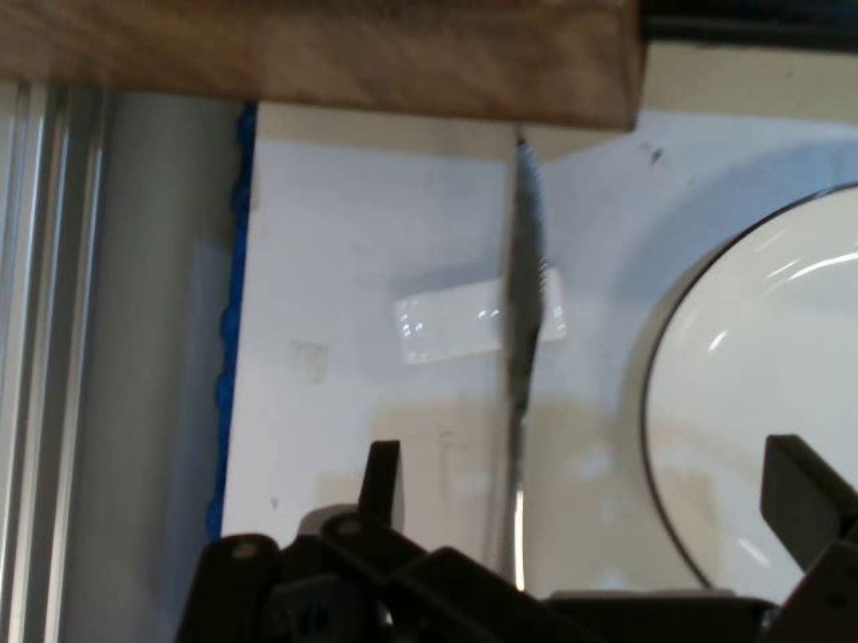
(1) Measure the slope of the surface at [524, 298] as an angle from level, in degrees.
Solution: 10
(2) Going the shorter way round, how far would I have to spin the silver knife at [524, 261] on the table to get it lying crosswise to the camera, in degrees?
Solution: 88
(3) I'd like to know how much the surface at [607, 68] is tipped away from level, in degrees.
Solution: 88
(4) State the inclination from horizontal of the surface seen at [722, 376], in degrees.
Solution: 25
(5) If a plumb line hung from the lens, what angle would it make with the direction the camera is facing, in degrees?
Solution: 17
